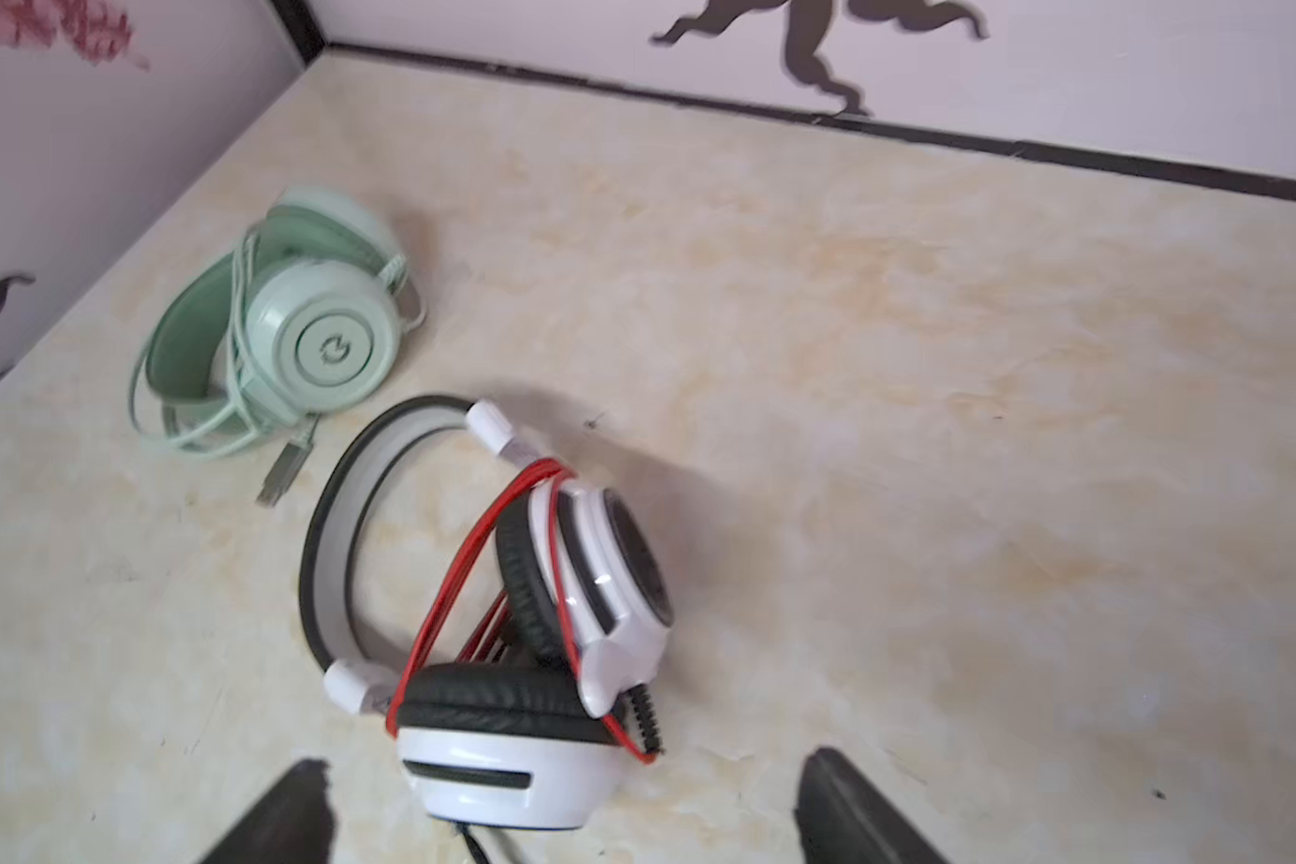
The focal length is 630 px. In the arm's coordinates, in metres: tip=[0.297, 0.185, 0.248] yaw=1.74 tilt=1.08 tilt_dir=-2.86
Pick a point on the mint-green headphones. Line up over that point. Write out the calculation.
Mint-green headphones: at (314, 341)
Spot straight below the gripper: (669, 852)
Error right in the image ~ -0.193 m
Error up in the image ~ 0.261 m
Image right, in the arm's axes = (cos(yaw), sin(yaw)) = (cos(1.74), sin(1.74)) = (-0.168, 0.986)
Image up, in the arm's axes = (-sin(yaw), cos(yaw)) = (-0.986, -0.168)
Move = error right * image right + error up * image up = -0.193 * (-0.168, 0.986) + 0.261 * (-0.986, -0.168) = (-0.225, -0.234) m
Target = tip + move = (0.297, 0.185) + (-0.225, -0.234) = (0.072, -0.049) m
Length of the move = sqrt((-0.225)**2 + (-0.234)**2) = 0.325 m
Already lined up (within 0.02 m)? 0.325 >= 0.02, so no
